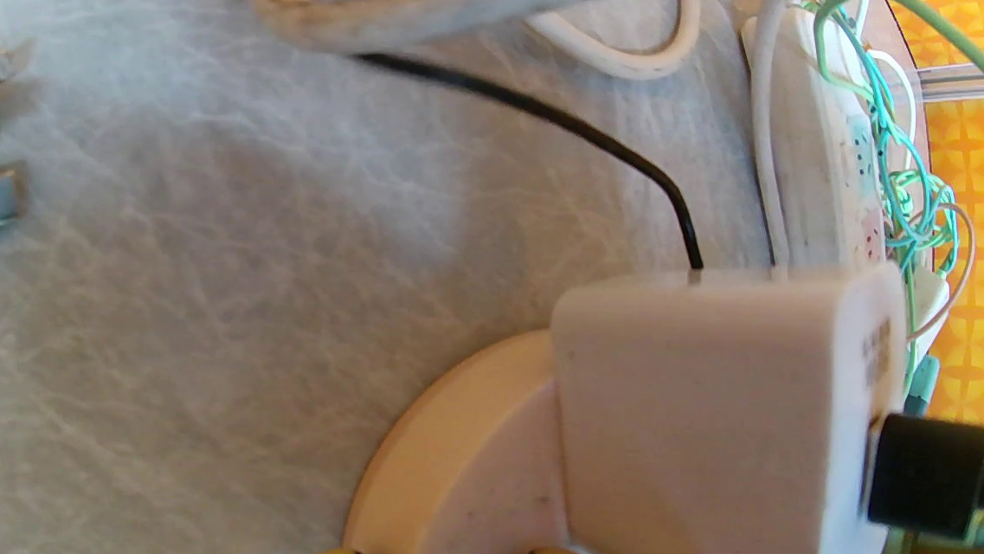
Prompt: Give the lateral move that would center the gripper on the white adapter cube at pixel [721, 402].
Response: 42mm right.

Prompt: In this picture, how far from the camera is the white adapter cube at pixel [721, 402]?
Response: About 64mm.

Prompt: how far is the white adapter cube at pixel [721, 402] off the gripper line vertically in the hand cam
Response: Moving 39mm up aligns it.

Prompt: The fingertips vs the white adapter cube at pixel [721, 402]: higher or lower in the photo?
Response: The fingertips are lower in the photo.

